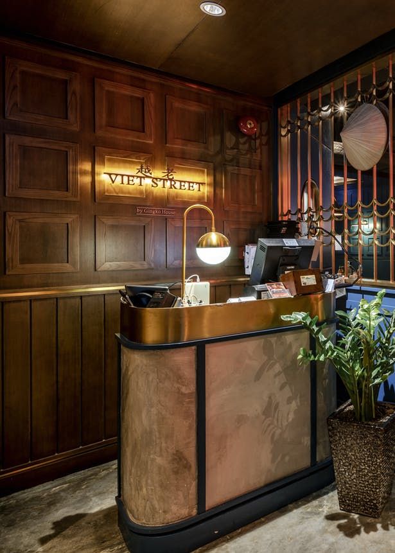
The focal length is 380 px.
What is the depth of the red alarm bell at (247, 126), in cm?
359.6
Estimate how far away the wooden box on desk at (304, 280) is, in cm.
229.1
